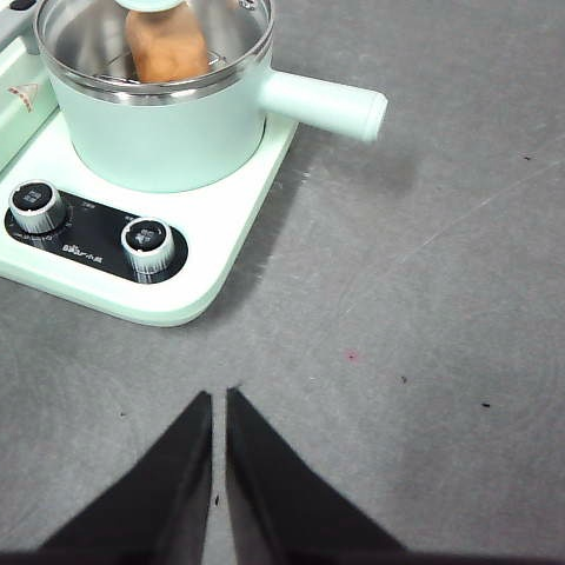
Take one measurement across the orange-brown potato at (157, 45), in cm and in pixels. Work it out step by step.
Physical size ~ 5.0 cm
Endpoints: (132, 49), (204, 38)
Size in the image = sqrt((204 - 132)**2 + (49 - 38)**2) = 73 px
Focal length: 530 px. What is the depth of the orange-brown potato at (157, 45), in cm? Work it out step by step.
Distance from the camera = focal length * physical size / size in the image = 530 * 5.0 / 73 = 36.3 cm
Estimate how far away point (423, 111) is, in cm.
50.5
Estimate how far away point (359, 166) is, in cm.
47.0
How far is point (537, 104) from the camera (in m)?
0.508
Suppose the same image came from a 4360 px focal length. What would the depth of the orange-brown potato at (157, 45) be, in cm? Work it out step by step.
Distance from the camera = focal length * physical size / size in the image = 4360 * 5.0 / 73 = 298.6 cm
